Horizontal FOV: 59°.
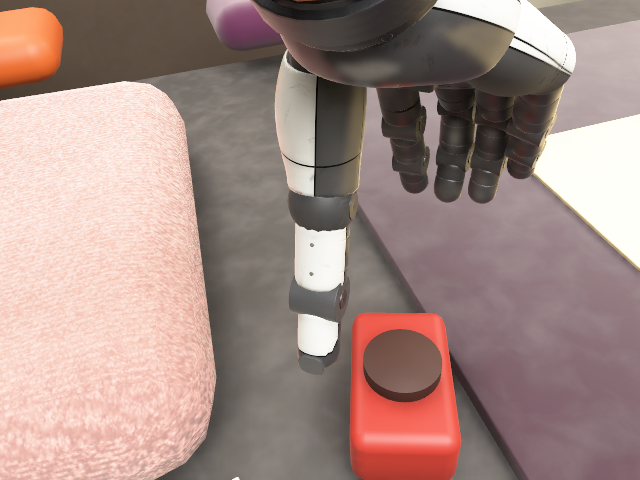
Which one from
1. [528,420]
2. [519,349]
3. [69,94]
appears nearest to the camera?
[528,420]

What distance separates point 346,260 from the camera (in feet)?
0.874

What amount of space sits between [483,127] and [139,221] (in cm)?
30.5

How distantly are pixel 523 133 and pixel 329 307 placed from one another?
14.3 cm

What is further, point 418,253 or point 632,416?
point 418,253

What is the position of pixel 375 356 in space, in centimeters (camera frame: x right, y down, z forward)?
(4.3, 8.9, 42.9)

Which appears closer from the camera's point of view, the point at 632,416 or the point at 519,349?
the point at 632,416

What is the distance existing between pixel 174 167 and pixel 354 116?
15.97 inches

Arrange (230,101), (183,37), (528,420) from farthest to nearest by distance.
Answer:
(183,37)
(230,101)
(528,420)

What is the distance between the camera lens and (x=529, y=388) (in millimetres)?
465

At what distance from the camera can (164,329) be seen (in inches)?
16.03

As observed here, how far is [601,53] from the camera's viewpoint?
0.948 m

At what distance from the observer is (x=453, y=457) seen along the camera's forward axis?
396mm

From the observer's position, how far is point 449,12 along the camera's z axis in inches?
6.29

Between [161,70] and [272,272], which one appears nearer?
[272,272]

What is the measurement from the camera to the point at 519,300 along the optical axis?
1.768 feet

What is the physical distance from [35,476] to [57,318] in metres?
0.105

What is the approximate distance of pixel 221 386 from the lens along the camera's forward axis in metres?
0.506

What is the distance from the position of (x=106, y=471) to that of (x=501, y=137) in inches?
13.16

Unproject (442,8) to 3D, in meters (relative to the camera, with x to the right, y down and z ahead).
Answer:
(0.035, -0.066, 0.159)

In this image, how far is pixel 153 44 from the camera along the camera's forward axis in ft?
5.063

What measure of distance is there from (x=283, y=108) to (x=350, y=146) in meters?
0.032

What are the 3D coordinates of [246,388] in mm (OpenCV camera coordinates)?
(-66, 133, 503)
